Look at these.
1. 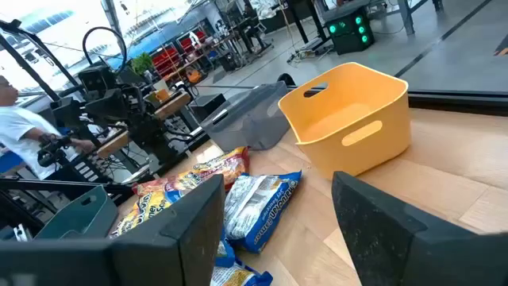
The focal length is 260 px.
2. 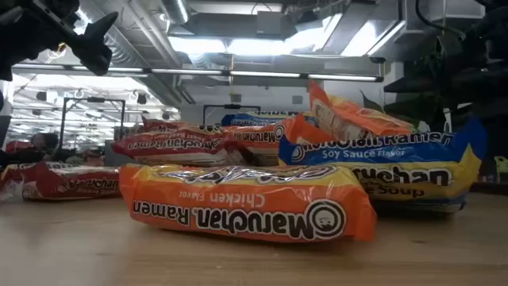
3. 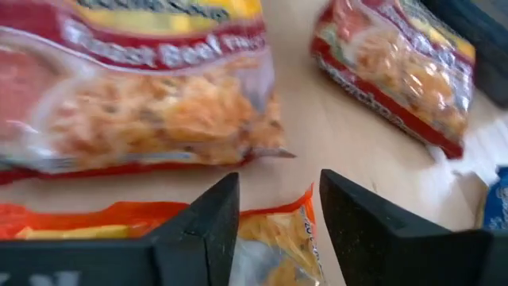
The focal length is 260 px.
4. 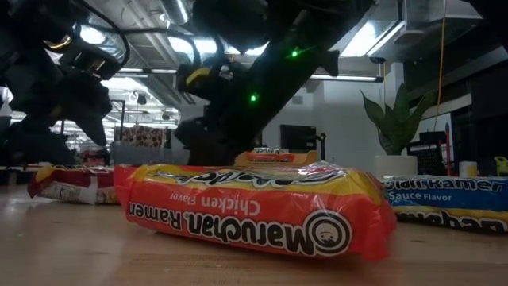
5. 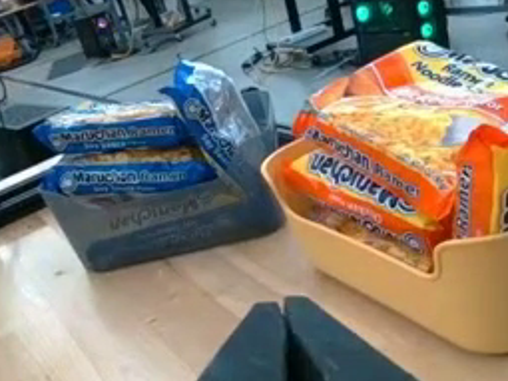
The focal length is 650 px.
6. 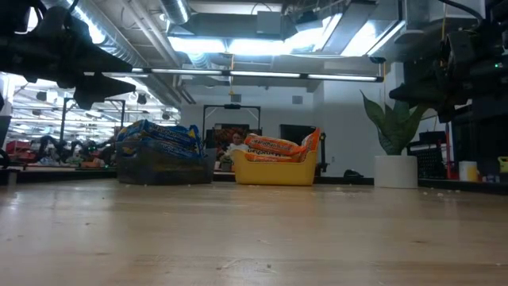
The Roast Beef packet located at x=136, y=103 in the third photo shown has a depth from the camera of 97 mm.
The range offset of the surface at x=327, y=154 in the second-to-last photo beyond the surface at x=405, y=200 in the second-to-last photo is 64 mm.
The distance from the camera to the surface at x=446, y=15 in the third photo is 221 mm.
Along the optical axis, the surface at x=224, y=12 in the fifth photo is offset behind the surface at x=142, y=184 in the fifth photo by 4577 mm.
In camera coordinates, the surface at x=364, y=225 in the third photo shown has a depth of 70 mm.
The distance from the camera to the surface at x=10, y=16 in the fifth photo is 4464 mm.
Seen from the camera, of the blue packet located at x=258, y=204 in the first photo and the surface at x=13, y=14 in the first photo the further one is the surface at x=13, y=14 in the first photo.
